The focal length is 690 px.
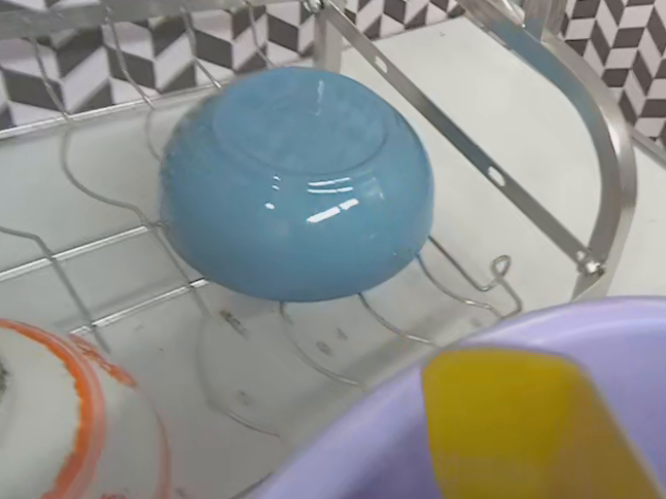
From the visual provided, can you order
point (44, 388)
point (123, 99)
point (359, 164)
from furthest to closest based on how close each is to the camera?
point (123, 99) → point (359, 164) → point (44, 388)

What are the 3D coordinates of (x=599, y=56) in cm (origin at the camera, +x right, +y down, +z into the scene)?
(23.8, -16.3, 58.2)

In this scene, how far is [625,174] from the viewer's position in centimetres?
26.7

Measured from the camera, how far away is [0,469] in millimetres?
218

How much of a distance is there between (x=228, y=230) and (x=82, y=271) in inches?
3.95

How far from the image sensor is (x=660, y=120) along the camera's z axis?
544mm

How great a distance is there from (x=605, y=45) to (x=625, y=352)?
0.488 metres

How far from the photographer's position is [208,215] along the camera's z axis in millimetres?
327

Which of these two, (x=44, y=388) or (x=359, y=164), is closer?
(x=44, y=388)

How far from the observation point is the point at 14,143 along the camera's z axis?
0.449 metres

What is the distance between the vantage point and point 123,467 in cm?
23.2

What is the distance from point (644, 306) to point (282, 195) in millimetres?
181

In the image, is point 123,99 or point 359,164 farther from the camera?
point 123,99

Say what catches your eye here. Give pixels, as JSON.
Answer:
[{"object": "spade", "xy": [564, 490]}]

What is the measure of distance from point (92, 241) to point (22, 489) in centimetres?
19.9

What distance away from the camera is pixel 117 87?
0.480 m

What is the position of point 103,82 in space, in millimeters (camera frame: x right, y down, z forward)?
(-123, -93, 474)

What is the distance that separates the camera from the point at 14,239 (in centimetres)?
40.4
